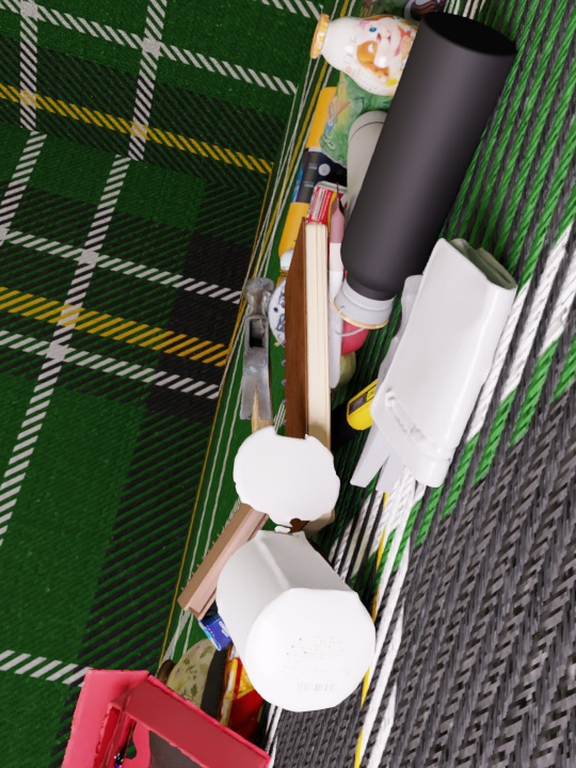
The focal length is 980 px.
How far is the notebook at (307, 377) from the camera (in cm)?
77.0
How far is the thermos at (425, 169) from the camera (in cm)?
65.4
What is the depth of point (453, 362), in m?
0.498
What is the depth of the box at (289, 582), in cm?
59.6
